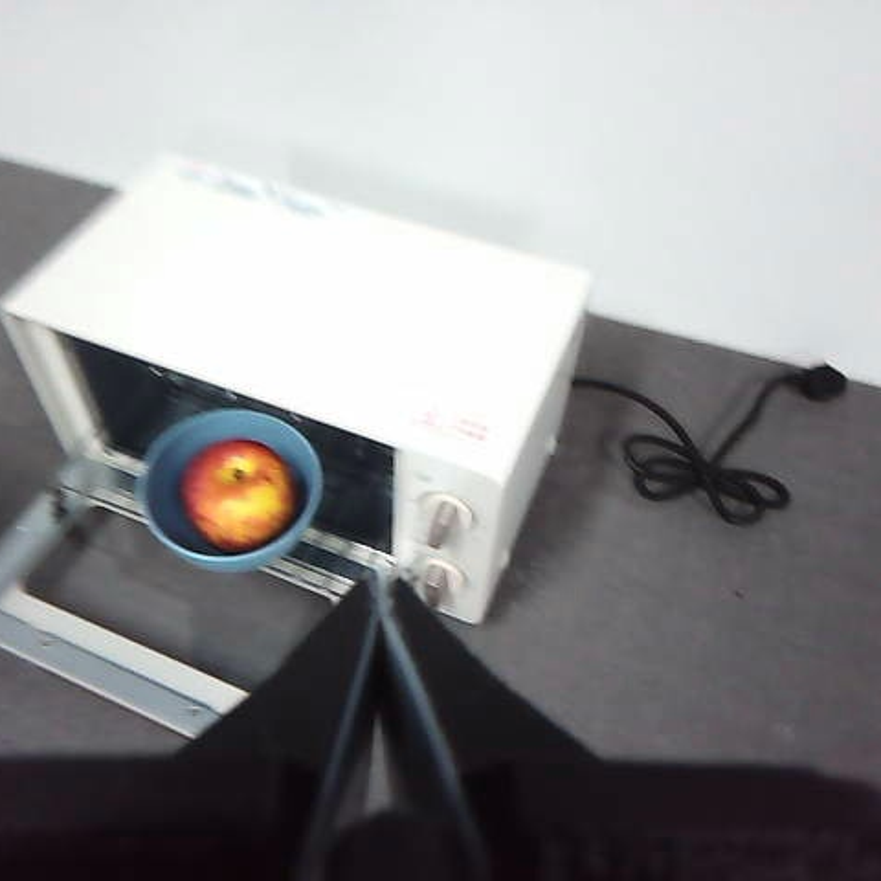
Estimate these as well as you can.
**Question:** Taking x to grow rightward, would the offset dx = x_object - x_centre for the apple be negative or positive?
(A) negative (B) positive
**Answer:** A

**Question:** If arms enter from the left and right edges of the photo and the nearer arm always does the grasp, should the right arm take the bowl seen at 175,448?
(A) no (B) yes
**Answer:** A

